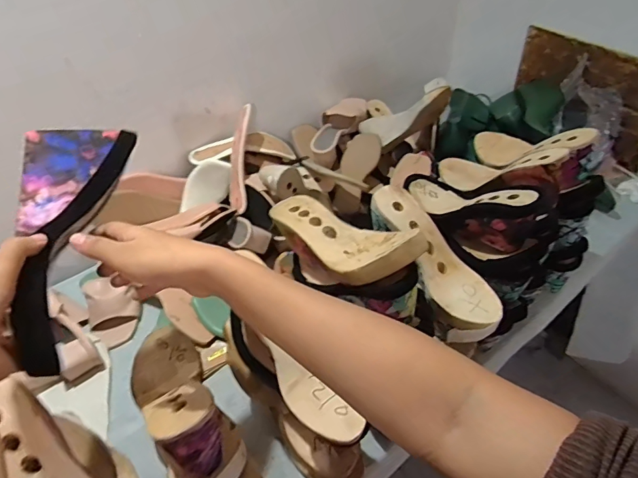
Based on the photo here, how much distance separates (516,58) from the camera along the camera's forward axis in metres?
1.144

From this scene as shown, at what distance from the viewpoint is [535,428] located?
24.5 centimetres

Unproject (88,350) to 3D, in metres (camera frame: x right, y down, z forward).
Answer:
(-0.384, 0.187, 0.771)

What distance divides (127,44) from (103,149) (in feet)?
1.664

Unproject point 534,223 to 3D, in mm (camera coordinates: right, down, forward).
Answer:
(302, -22, 610)

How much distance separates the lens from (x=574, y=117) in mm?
982

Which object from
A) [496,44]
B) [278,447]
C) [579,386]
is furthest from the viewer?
[579,386]

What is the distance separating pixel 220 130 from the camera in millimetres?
971

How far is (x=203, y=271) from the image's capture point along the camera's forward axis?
345 millimetres

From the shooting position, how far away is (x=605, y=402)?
1375mm

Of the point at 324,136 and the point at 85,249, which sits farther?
the point at 324,136

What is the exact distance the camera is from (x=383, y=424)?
11.66 inches

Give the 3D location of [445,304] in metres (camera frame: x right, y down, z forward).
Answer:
(0.161, 0.083, 0.559)

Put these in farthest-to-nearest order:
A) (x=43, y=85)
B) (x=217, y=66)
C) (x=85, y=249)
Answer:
(x=217, y=66) > (x=43, y=85) > (x=85, y=249)

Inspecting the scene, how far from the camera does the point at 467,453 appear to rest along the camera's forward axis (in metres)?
0.258

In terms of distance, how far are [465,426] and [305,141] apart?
3.029 ft

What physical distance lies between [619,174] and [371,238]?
30.93 inches

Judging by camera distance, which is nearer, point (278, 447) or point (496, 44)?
point (278, 447)

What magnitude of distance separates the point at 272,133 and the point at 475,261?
24.43 inches

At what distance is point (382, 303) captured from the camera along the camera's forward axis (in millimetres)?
493

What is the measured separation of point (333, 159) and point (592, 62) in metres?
0.618

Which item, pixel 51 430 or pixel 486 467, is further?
pixel 51 430

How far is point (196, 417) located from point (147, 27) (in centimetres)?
71.8
